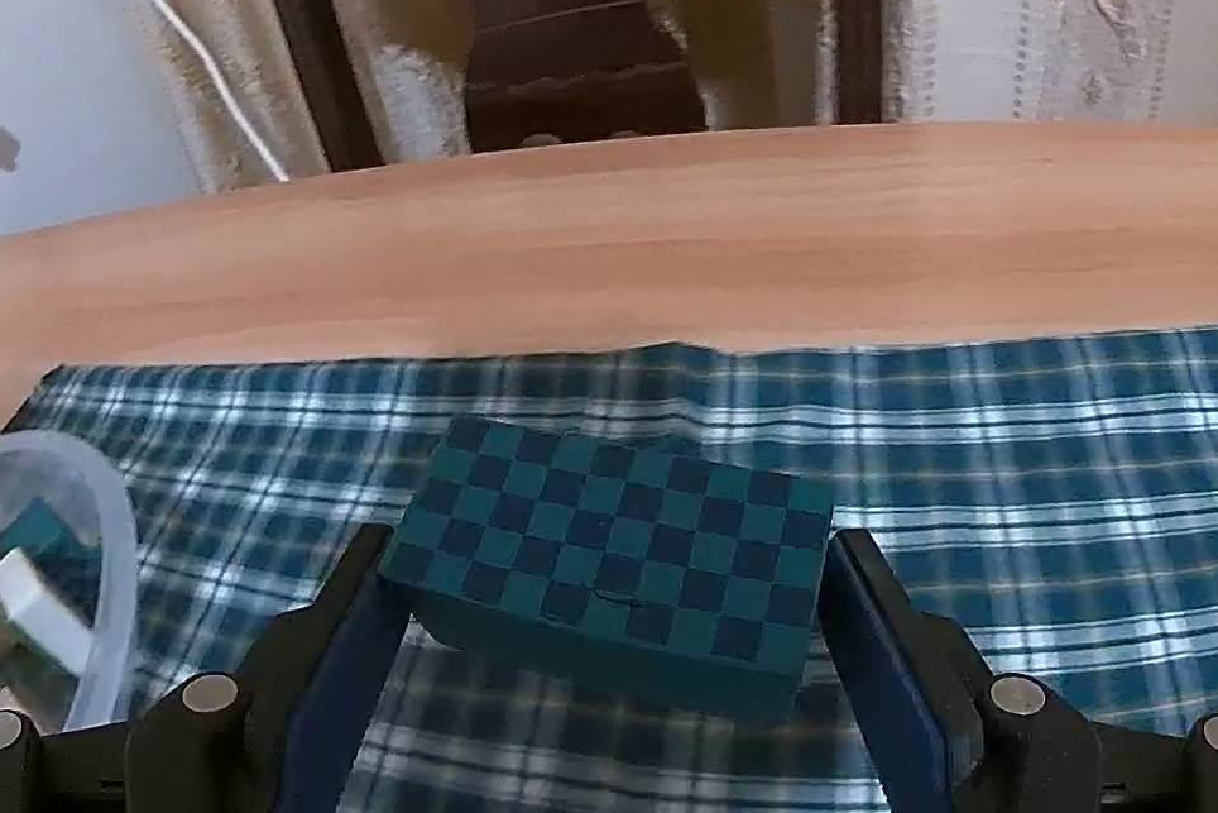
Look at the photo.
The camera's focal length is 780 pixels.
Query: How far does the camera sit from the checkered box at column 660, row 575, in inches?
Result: Roughly 3.8 inches.
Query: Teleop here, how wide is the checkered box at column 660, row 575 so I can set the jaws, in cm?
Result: Roughly 3.4 centimetres.
